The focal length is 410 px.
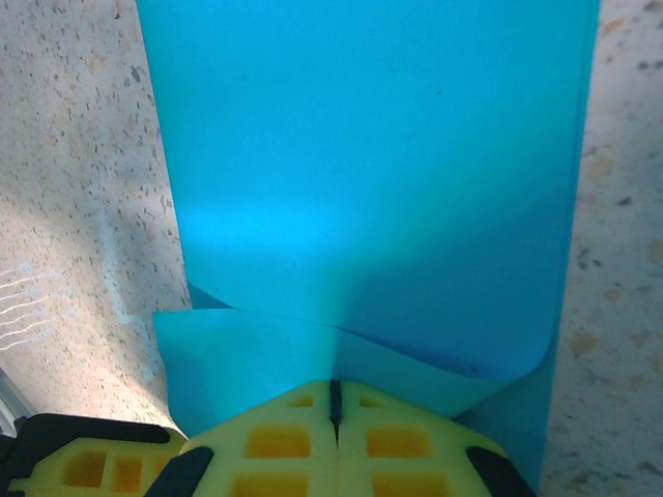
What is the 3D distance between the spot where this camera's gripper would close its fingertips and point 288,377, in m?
0.017

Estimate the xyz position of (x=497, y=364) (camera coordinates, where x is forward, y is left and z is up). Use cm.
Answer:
(6.8, -2.8, -1.9)

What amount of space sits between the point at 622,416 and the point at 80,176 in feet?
0.595

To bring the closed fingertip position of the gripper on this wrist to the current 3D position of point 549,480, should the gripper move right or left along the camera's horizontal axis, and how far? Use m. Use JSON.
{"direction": "right", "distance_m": 0.035}

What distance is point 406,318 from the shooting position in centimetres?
7.7

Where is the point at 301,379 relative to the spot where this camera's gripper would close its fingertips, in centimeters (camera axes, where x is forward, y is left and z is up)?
(0.8, 0.9, 0.3)

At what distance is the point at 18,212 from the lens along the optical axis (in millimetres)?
232

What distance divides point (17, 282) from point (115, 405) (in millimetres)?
143

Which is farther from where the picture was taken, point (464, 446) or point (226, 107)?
point (226, 107)

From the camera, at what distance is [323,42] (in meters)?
0.072

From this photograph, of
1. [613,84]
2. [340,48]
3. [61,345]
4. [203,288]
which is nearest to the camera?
[613,84]

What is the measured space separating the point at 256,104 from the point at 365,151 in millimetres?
30

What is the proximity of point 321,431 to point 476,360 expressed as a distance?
2.9cm

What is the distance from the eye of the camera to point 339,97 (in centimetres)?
7.3

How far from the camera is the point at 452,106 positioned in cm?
6.1

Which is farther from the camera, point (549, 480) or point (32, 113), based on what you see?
point (32, 113)

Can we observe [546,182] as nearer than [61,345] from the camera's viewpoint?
Yes

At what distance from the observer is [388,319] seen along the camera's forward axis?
8.0 cm

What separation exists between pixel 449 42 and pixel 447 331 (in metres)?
0.047

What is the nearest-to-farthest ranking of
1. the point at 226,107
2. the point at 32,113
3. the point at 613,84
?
the point at 613,84, the point at 226,107, the point at 32,113

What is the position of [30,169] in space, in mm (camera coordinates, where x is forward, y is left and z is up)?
(195, 147, 41)

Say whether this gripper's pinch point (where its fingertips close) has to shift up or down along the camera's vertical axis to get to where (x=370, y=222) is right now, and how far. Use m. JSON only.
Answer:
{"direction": "up", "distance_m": 0.040}

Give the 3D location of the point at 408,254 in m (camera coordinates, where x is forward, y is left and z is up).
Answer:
(0.073, -0.014, 0.000)

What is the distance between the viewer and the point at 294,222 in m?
0.089

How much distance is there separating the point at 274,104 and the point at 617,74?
0.059 m

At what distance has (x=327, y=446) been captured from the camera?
2.48 inches

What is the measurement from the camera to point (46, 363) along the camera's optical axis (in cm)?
29.4
